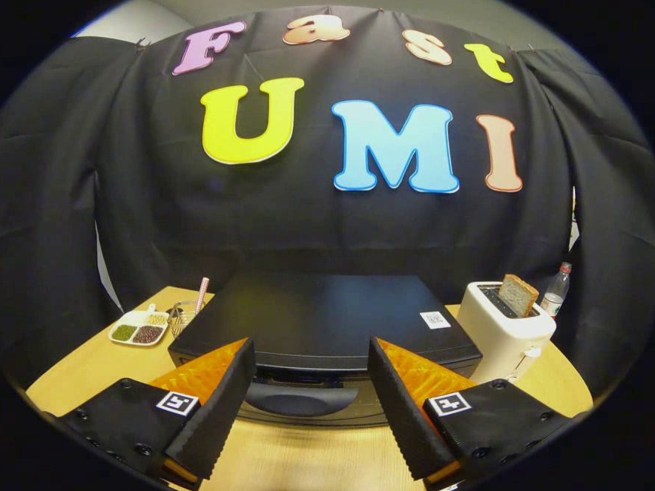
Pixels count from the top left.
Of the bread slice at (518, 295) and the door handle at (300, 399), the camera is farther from the bread slice.
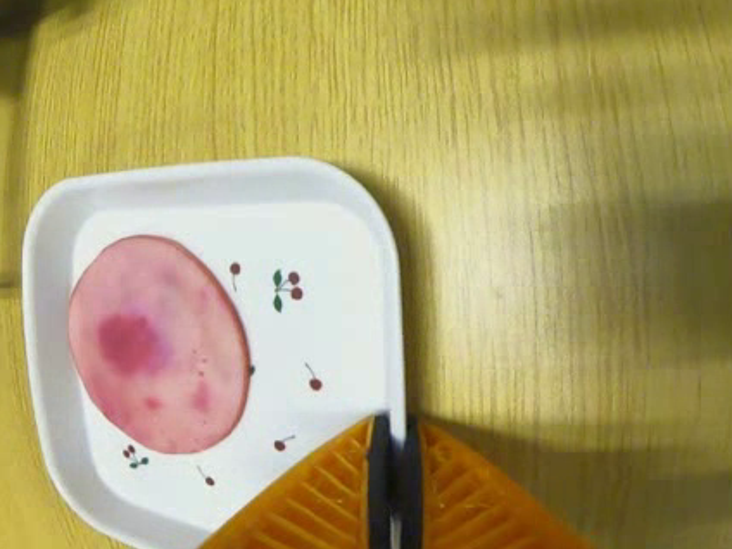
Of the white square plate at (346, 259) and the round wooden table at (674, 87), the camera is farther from the white square plate.
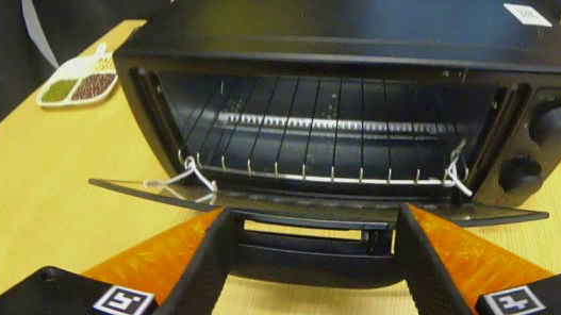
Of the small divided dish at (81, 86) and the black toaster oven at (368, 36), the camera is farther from the small divided dish.
